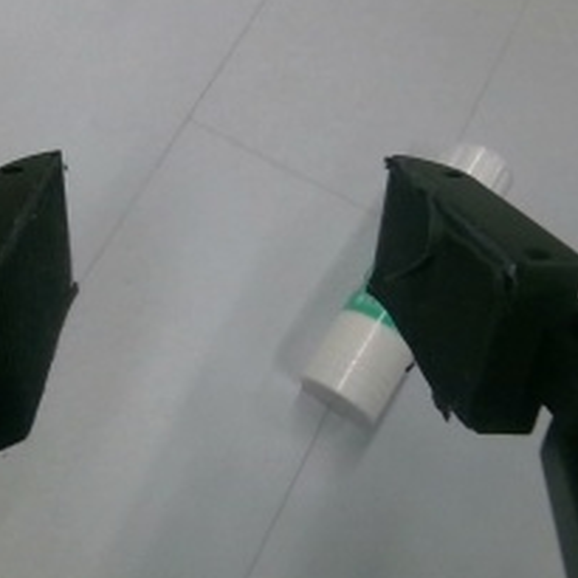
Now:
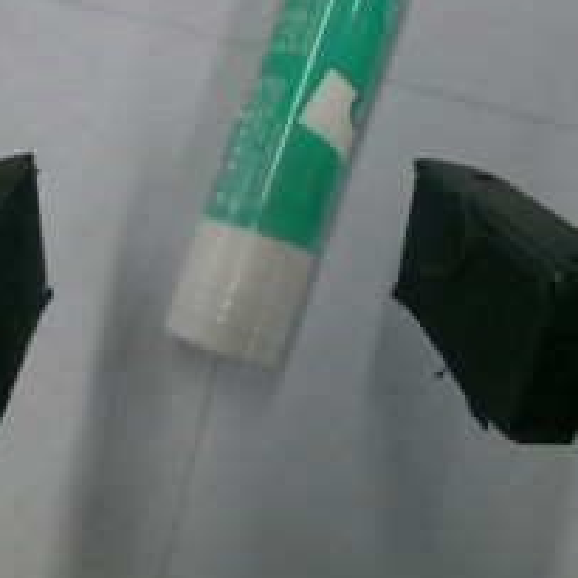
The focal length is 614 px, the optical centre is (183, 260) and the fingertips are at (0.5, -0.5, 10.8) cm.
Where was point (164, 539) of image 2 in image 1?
[253, 552]
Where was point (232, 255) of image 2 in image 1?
[362, 334]
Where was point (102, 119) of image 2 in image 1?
[278, 239]
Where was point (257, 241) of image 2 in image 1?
[379, 328]
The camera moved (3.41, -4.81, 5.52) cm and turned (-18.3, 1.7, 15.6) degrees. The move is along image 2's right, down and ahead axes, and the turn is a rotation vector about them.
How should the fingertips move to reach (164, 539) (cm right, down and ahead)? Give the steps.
Match in image 1: (253, 552)
Lens distortion: small
Without the rotation = (253, 552) rotated by (18.3, -1.7, -15.6) degrees = (273, 315)
Disparity in y = 315 - 539 = -224 px
Pixels from centre = 315 - 260 = 55 px
Depth = (focal length · move down - pixels from centre · move ahead) / disparity = (614 · (-4.81) - 55 · 5.52) / (-224) = (-2953.34 - 303.6) / (-224) = -3256.94 / (-224) = 14.5 cm
Right of the camera = (x - centre x) · depth / focal length = (164 - 183) · 14.5 / 614 = -0.4 cm
Down from the camera = (y - centre y) · depth / focal length = (539 - 260) · 14.5 / 614 = 6.6 cm
From the fingertips = (right, down, depth) - fingertips = (-0.4, 6.6, 14.5) - (0.5, -0.5, 10.8) = (-0.9, 7.1, 3.7) cm
Is that point where the fingertips would close? no
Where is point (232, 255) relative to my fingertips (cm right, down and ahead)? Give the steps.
Match in image 1: (362, 334)
Lens distortion: small
Without the rotation = (362, 334) rotated by (18.3, -1.7, -15.6) degrees = (333, 89)
Disparity in y = 89 - 255 = -166 px
Pixels from centre = 89 - 260 = -171 px
Depth = (focal length · move down - pixels from centre · move ahead) / disparity = (614 · (-4.81) - (-171) · 5.52) / (-166) = (-2953.34 - (-943.92)) / (-166) = -2009.42 / (-166) = 12.1 cm
Right of the camera = (x - centre x) · depth / focal length = (232 - 183) · 12.1 / 614 = 1.0 cm
Down from the camera = (y - centre y) · depth / focal length = (255 - 260) · 12.1 / 614 = -0.1 cm
From the fingertips = (right, down, depth) - fingertips = (1.0, -0.1, 12.1) - (0.5, -0.5, 10.8) = (0.5, 0.4, 1.3) cm
Is that point where the fingertips would close? maybe
